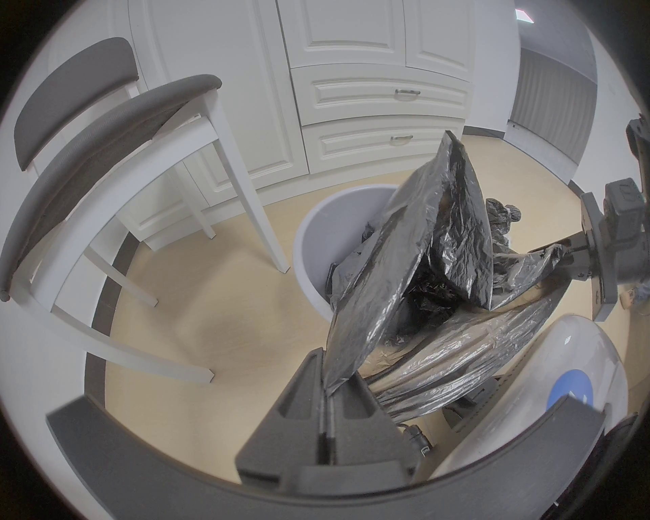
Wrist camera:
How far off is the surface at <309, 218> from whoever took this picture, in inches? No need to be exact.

The surface at <309, 218> sits about 9 in away.

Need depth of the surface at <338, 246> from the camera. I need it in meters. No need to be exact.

It's 0.27 m away.

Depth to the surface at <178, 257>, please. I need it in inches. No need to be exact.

Roughly 22 in from the viewpoint.

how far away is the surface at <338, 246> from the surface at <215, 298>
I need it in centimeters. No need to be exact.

Roughly 40 cm.

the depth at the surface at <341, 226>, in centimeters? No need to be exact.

About 26 cm.

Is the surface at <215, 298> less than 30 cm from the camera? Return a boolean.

False

